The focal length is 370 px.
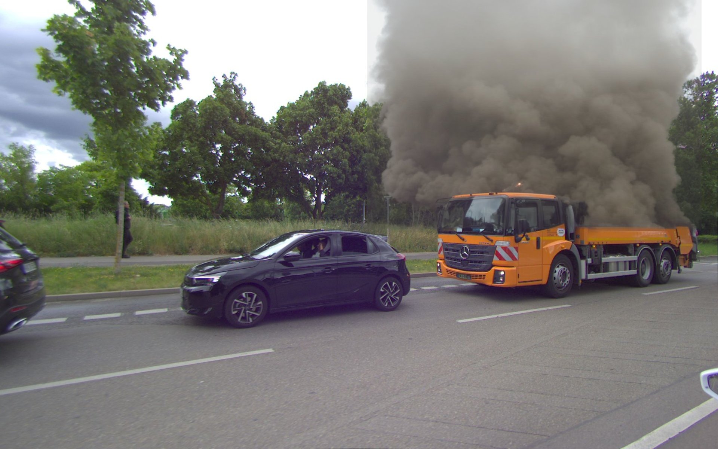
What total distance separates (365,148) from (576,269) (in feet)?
55.4

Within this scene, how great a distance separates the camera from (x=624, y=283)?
10.1 meters

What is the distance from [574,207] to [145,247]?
13879 mm

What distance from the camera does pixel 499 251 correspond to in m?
7.67

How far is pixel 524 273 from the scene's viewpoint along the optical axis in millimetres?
7791

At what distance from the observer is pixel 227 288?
5.41m

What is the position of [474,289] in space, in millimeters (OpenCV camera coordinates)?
(2677, 1425, 8710)

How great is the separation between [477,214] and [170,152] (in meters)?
16.2

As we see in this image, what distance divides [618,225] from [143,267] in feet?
41.2

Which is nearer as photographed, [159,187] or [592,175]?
[592,175]

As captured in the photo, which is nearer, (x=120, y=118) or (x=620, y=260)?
(x=120, y=118)

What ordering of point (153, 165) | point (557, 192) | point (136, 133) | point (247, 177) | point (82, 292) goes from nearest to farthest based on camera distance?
1. point (82, 292)
2. point (557, 192)
3. point (136, 133)
4. point (153, 165)
5. point (247, 177)

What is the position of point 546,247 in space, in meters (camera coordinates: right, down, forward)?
(4.04, 0.42, 8.07)

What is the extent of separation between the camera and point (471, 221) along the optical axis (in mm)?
8472

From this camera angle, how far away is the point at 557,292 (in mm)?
8288

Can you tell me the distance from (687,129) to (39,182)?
303 ft

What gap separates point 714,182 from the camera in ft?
103

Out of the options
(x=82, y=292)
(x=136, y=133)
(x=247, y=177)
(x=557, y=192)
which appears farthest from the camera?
(x=247, y=177)

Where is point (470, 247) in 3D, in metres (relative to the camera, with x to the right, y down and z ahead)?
(2.43, 0.43, 8.26)

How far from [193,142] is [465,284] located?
47.7 feet

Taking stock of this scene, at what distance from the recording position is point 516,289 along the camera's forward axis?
879 cm

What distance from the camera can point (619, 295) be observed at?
827 centimetres

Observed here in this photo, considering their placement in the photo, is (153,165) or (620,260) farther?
(153,165)
